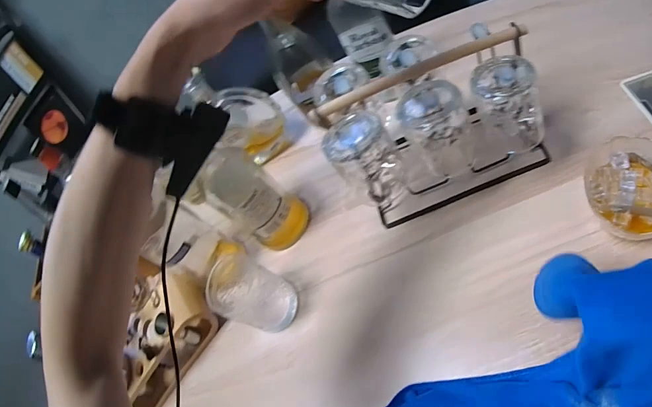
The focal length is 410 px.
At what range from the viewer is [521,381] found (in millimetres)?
333

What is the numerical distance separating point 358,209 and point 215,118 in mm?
293

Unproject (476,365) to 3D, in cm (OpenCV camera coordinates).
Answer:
(15.2, 17.2, 38.6)

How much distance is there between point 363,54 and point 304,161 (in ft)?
0.695

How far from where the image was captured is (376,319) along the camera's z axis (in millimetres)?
465

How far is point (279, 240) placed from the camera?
0.575 m

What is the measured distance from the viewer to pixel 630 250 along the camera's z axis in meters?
0.343

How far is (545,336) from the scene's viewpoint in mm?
358

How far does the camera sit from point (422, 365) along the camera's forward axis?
1.365 ft

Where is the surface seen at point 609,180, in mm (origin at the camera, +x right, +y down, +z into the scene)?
(316, -30, 381)

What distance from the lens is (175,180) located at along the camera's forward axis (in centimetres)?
29.3

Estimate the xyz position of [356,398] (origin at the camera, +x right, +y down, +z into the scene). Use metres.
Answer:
(0.025, 0.222, 0.432)

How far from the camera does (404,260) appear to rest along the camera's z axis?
475mm

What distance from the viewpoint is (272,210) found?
21.35 inches
